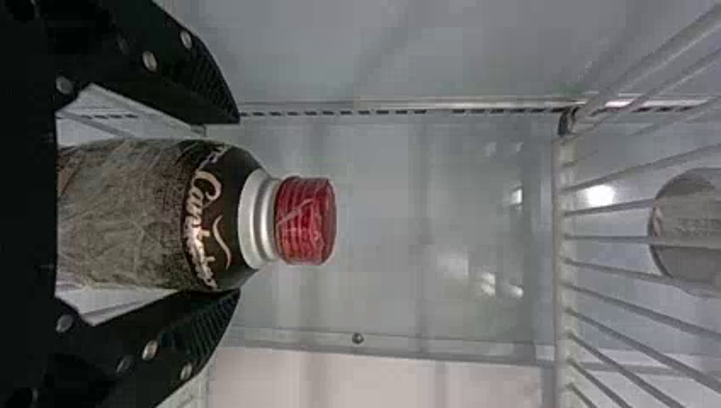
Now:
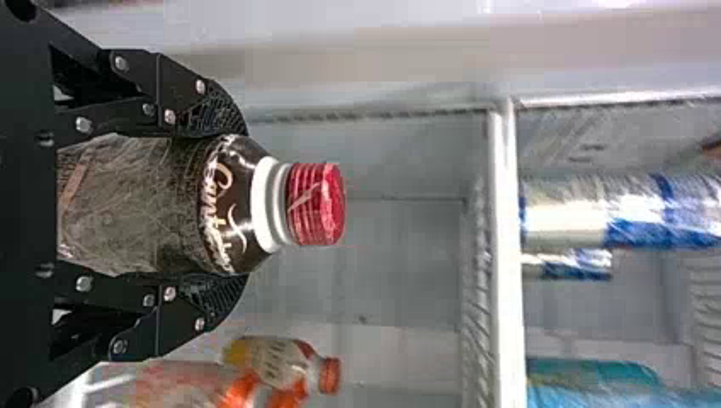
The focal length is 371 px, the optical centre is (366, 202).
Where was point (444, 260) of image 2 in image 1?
[513, 233]
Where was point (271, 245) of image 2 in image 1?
moved
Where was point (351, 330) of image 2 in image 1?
[336, 365]
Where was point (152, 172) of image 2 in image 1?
moved
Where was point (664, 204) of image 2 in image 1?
out of view
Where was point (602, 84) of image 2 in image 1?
out of view
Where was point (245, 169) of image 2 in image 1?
moved
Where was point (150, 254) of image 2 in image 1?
moved
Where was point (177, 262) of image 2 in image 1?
moved
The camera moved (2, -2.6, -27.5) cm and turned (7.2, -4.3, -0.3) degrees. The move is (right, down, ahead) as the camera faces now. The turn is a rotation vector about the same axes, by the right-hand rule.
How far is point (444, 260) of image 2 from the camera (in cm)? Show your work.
In image 1: (513, 233)
Lens distortion: small
Corrected for the turn = (513, 233) rotated by (-7.2, 4.3, 0.3) degrees = (549, 284)
Shift in x = 549 − 444 = 105 px
Pixels from centre = 549 − 366 = 183 px
Depth = (focal length × move right − pixels from centre × move ahead) ÷ shift = (371 × 2 − 183 × (-27.5)) ÷ 105 = (742 − (-5032.5)) ÷ 105 = 5774.5 ÷ 105 = 55.0 cm
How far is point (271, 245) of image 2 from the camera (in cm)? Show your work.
In image 1: it moved, so can't triangulate
Estimated depth ≈ 15.3 cm
